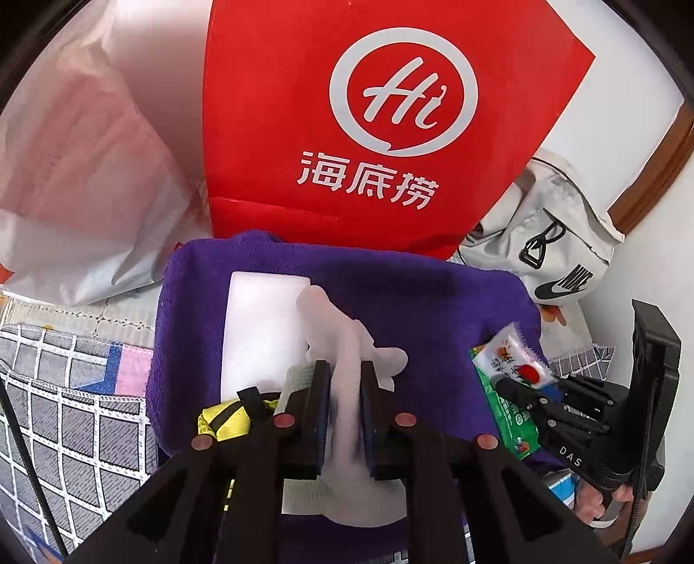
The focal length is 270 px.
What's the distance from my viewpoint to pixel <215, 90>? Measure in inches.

3.9

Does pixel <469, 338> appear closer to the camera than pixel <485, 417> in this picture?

No.

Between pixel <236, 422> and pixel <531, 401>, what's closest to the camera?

pixel <236, 422>

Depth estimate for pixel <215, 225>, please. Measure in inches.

7.7

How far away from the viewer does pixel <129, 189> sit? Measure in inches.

4.4

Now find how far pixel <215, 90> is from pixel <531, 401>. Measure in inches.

12.1

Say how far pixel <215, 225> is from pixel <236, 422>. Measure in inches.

6.1

